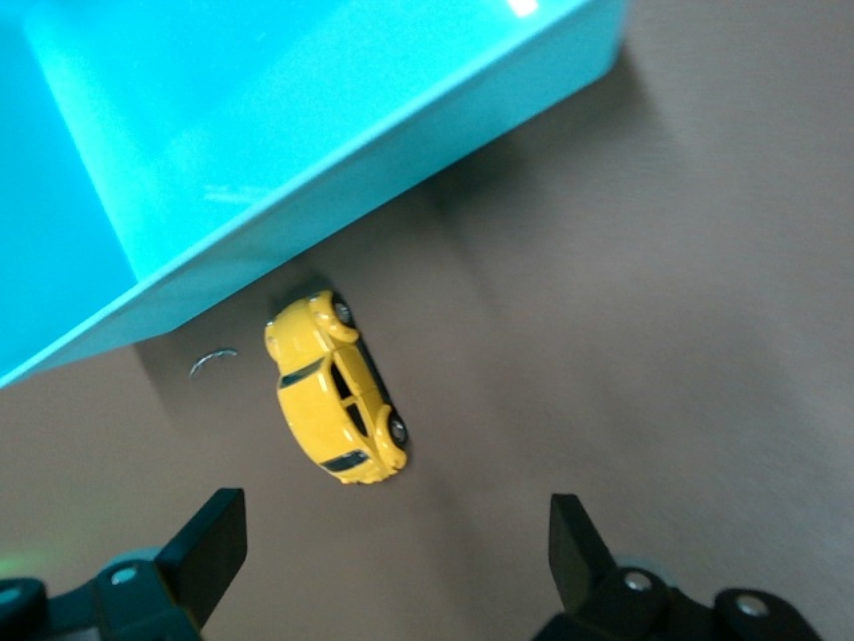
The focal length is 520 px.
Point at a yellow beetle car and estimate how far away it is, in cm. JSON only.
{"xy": [342, 419], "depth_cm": 25.5}
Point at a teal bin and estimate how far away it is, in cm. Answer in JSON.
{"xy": [188, 140], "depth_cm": 30.5}
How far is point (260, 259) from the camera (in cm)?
25.3
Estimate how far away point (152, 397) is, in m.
0.350
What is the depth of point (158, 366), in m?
0.344
